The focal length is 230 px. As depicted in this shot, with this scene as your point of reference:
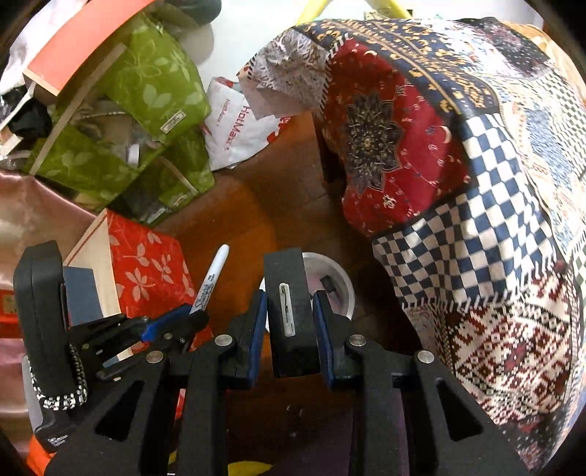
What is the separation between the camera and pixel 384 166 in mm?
193

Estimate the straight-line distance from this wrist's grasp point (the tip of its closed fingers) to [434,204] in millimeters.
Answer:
160

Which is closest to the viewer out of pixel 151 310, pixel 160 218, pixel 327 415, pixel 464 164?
pixel 464 164

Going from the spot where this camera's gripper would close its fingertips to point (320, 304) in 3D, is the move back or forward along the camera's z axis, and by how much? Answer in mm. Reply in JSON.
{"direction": "back", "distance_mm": 24}

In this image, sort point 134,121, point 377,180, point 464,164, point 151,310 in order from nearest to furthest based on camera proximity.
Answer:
point 464,164, point 377,180, point 134,121, point 151,310

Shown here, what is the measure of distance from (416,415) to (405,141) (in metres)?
0.194

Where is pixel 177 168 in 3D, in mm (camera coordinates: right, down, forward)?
(-334, -226, 613)

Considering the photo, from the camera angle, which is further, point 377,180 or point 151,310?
point 151,310

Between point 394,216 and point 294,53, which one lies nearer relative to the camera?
point 394,216

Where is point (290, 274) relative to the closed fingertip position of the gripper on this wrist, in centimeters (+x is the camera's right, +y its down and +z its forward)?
(0.1, -1.8, 0.0)

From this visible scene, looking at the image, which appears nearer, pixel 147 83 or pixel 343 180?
pixel 147 83

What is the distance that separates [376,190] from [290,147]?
1.981 feet

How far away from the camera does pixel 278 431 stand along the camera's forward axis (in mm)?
499

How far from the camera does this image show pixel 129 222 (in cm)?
50.4

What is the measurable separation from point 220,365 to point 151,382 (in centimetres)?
2.6

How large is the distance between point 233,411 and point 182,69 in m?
0.910

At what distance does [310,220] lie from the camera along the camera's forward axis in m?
0.656

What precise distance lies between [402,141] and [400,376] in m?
0.182

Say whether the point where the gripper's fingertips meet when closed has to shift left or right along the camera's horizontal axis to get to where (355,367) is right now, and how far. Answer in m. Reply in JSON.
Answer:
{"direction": "right", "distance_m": 0.023}

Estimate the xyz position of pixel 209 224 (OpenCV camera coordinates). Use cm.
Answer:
(-25.9, -5.9, 73.1)

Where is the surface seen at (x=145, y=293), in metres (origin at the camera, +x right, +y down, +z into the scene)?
(-0.331, 0.122, 0.449)

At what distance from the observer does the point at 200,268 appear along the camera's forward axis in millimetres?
697

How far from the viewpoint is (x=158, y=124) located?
36.9cm

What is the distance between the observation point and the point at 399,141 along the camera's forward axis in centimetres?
16.8

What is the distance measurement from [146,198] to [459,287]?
0.831 m

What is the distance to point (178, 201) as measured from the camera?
28.83 inches

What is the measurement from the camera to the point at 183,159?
606 millimetres
